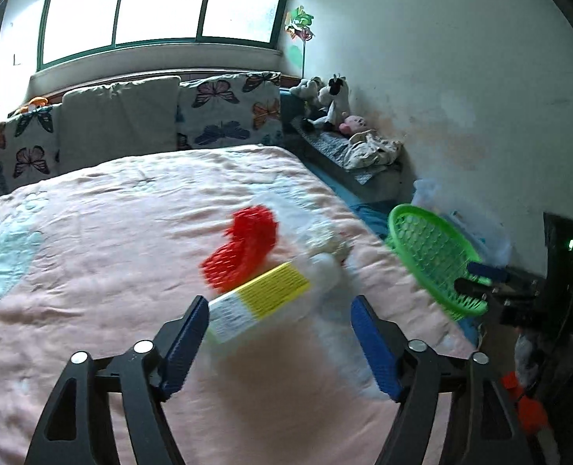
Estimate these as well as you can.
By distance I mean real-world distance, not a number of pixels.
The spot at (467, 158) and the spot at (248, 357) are 107.6 centimetres apart.
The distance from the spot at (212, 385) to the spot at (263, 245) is 15.2 centimetres.
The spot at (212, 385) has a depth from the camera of 16.4 centimetres.
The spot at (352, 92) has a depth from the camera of 120.4 centimetres.
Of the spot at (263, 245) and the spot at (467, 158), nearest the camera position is the spot at (263, 245).
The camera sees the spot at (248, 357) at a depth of 19.2 centimetres.
